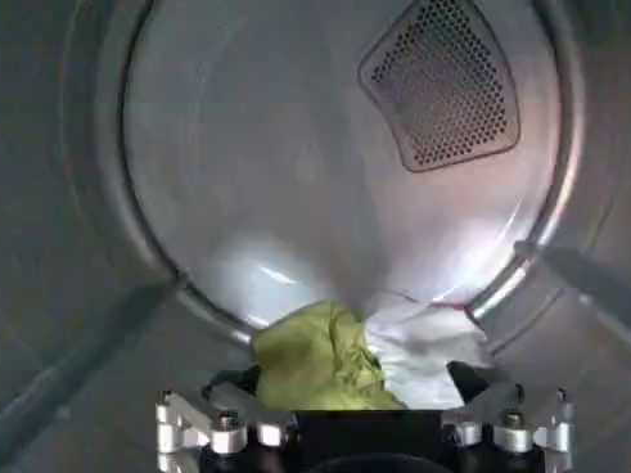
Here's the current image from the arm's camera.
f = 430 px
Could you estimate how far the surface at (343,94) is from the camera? The depth is 58.0 centimeters.
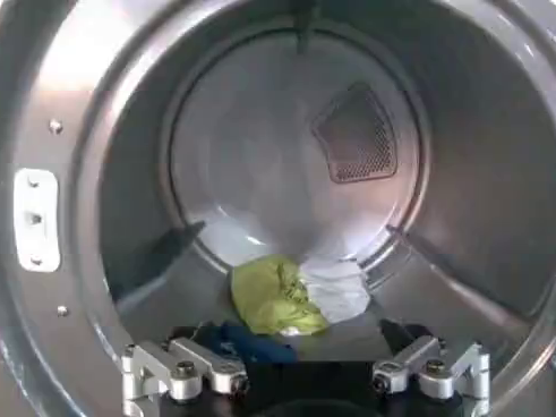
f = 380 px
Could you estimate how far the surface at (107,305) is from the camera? The depth is 3.0 centimeters.
